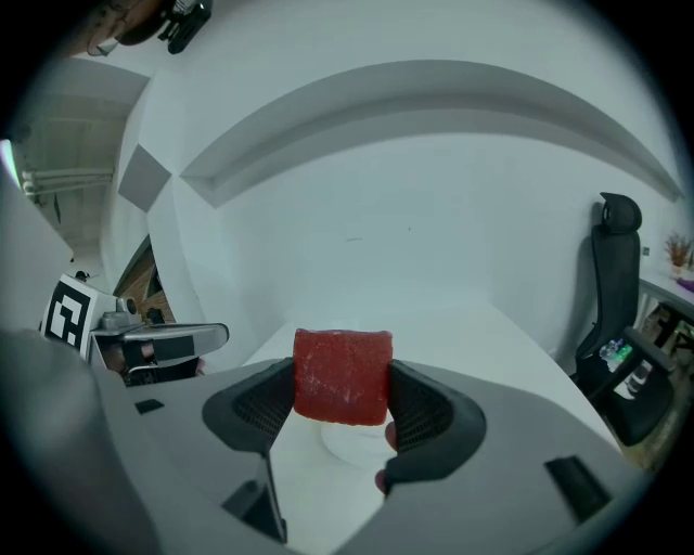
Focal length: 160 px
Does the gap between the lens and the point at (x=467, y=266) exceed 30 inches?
nope
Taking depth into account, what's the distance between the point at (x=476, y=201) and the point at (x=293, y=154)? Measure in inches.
23.6 inches
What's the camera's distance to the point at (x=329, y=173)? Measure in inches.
18.1 inches
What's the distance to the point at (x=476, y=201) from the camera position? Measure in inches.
15.3 inches
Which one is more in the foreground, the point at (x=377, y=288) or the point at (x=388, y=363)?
the point at (x=388, y=363)
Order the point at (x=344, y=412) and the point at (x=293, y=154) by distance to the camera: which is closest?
the point at (x=344, y=412)
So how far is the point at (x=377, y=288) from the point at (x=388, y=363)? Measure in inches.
17.3 inches
